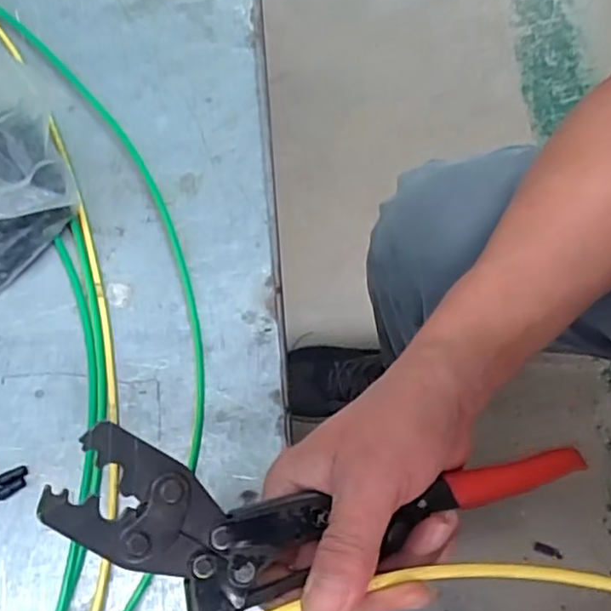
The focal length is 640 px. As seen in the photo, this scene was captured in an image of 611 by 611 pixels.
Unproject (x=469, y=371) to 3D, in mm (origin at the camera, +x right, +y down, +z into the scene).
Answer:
(79, 33, 310)

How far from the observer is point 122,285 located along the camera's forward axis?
1.660 ft

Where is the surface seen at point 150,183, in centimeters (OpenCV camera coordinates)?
(-12.9, -9.9, 53.9)

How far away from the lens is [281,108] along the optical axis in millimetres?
1074

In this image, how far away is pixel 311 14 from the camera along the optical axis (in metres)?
1.237

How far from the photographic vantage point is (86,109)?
56.5 centimetres

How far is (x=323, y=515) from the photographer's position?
11.10 inches

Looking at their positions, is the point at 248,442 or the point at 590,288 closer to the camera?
the point at 590,288

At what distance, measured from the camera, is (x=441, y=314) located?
1.066ft

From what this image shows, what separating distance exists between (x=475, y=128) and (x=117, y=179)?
2.436ft

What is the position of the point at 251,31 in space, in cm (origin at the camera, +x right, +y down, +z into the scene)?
(-5.0, -24.5, 60.3)

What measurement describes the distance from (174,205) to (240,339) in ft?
0.424

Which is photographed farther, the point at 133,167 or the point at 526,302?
the point at 133,167

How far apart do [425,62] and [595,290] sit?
0.886 meters

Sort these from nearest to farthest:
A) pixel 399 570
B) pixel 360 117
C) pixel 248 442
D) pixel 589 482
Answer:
pixel 399 570 < pixel 248 442 < pixel 589 482 < pixel 360 117

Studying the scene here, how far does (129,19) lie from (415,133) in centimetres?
61.7

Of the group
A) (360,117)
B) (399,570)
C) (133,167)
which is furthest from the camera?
(360,117)

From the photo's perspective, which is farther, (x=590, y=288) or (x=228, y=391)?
(x=228, y=391)

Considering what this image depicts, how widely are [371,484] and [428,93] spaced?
981 millimetres

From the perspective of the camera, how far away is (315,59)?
108.3cm

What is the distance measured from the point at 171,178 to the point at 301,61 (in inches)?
24.06

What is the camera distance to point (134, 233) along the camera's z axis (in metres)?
0.525

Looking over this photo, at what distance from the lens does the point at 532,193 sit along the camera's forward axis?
0.357m
